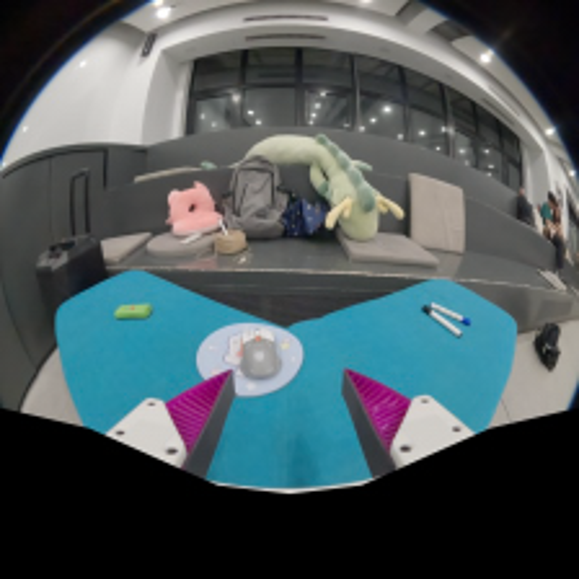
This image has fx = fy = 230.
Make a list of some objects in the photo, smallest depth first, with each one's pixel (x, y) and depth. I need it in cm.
1. gray computer mouse: [259, 360]; 34.3 cm
2. round mouse pad: [221, 352]; 40.3 cm
3. green eraser: [127, 311]; 46.8 cm
4. gray seat cushion: [117, 249]; 93.0 cm
5. green dragon plush toy: [357, 205]; 93.3 cm
6. gray seat cushion: [164, 246]; 94.5 cm
7. gray seat cushion: [386, 246]; 99.8 cm
8. gray backpack: [254, 202]; 107.8 cm
9. dark blue bag: [301, 218]; 112.0 cm
10. gray seat cushion: [438, 208]; 113.5 cm
11. pink plush pillow: [192, 210]; 119.4 cm

